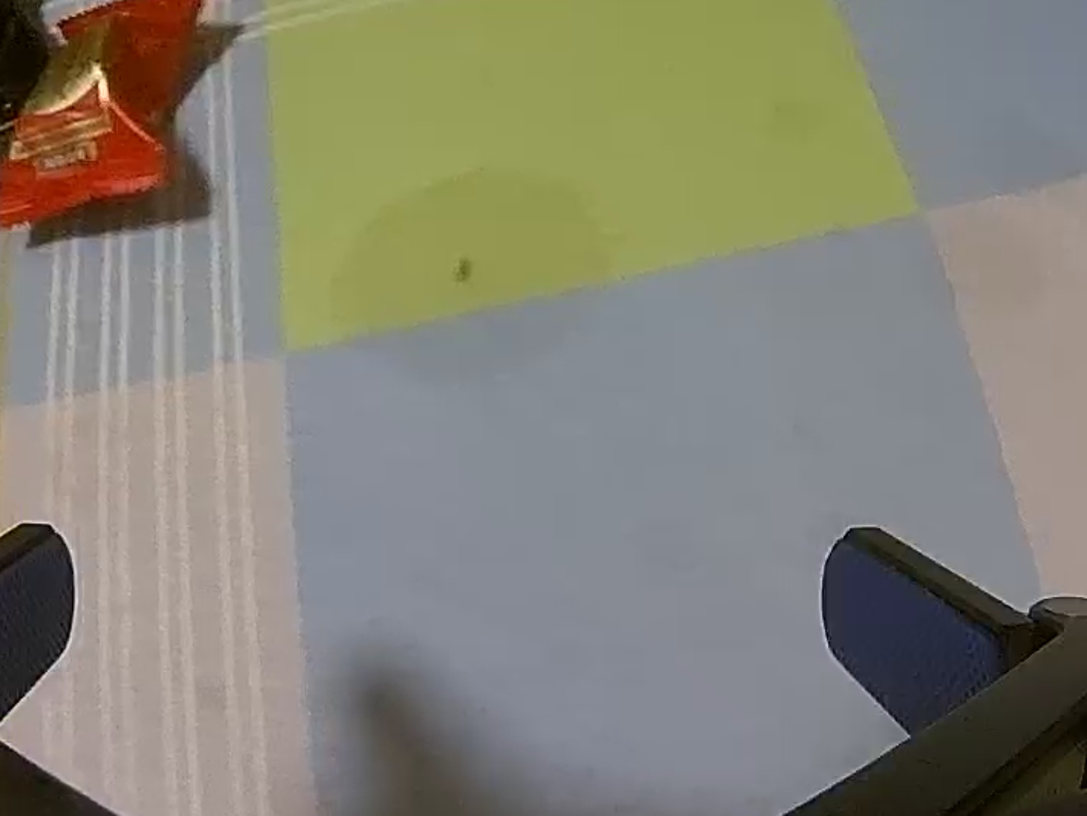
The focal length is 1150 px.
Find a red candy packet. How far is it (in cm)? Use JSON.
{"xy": [89, 124], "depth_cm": 27.4}
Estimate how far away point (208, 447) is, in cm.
25.3
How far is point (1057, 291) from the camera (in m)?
0.231
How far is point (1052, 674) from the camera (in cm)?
7.4
